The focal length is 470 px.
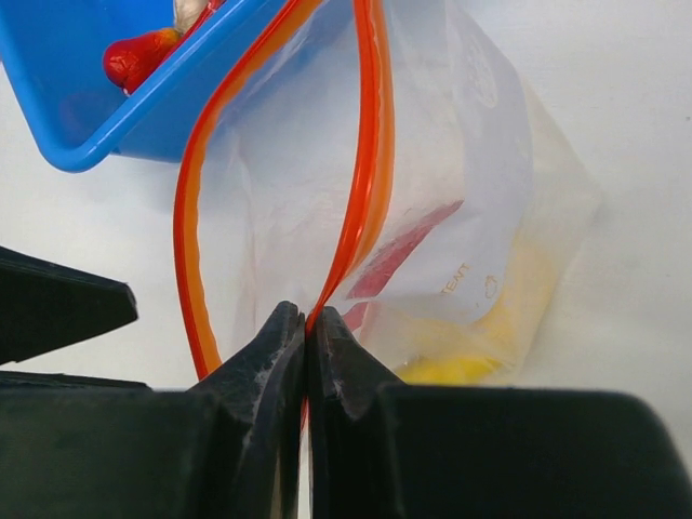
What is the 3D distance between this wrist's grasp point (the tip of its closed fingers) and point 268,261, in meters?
0.256

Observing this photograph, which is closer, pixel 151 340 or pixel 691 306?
pixel 691 306

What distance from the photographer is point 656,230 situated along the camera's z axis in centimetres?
31.1

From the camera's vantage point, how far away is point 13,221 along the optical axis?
0.507 metres

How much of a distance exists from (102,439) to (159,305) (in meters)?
0.435

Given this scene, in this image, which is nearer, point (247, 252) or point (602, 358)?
point (602, 358)

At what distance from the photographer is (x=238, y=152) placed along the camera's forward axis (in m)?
0.416

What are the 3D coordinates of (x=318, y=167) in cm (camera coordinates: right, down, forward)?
(-2.4, -7.8, 39.1)

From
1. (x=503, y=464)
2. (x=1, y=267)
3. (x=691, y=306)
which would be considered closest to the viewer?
(x=503, y=464)

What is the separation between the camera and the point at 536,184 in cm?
32.4

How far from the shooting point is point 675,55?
315 mm

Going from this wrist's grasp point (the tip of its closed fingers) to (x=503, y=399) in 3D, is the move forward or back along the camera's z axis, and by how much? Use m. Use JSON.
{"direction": "back", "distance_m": 0.114}

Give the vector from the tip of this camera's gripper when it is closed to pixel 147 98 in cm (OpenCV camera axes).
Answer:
(-11.9, -12.4, 15.0)

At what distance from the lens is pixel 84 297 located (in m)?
0.160

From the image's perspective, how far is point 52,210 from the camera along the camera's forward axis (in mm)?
489

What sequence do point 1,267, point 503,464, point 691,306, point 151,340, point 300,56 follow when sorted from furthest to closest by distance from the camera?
point 151,340, point 300,56, point 691,306, point 1,267, point 503,464

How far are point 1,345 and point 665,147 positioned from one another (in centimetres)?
37.8

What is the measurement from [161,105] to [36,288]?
21.0 cm

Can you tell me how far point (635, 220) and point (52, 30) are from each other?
49.8 cm

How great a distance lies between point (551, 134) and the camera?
1.099 ft

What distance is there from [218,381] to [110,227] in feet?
1.433

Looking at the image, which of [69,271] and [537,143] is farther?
[537,143]

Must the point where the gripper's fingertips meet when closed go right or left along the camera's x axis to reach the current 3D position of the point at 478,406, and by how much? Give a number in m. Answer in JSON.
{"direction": "right", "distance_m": 0.022}

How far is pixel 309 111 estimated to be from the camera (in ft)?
1.302

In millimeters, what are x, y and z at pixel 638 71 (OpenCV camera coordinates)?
(194, -125, 321)

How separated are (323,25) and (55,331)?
334 millimetres

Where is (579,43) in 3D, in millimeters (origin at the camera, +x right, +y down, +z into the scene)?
(162, -151, 334)
